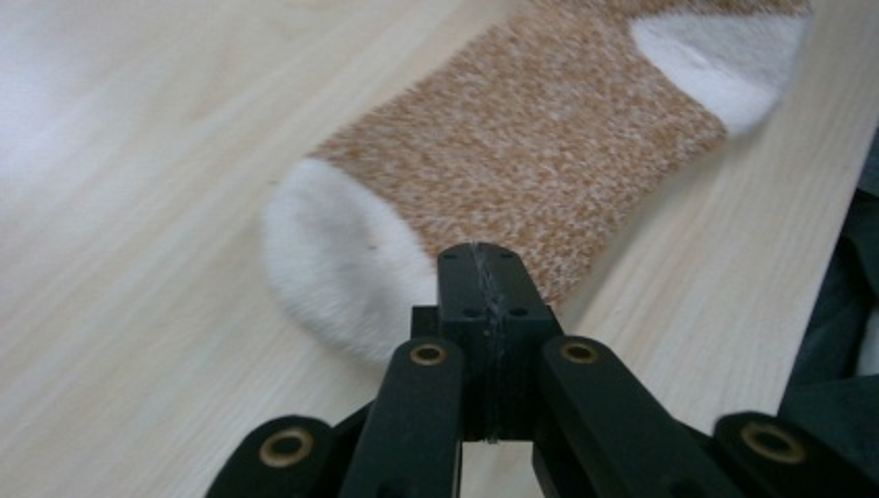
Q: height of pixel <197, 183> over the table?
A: Roughly 0.0 cm.
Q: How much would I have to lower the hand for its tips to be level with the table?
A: Roughly 4.8 cm.
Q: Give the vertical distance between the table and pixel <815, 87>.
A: Roughly 0.0 cm.
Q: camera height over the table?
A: Roughly 15.4 cm.
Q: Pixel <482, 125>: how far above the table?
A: Roughly 1.7 cm.
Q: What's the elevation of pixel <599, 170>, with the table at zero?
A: Roughly 1.9 cm.
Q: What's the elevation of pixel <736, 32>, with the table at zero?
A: Roughly 2.3 cm.
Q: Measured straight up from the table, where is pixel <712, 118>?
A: Roughly 1.6 cm.
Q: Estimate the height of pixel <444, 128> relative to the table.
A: Roughly 1.7 cm.
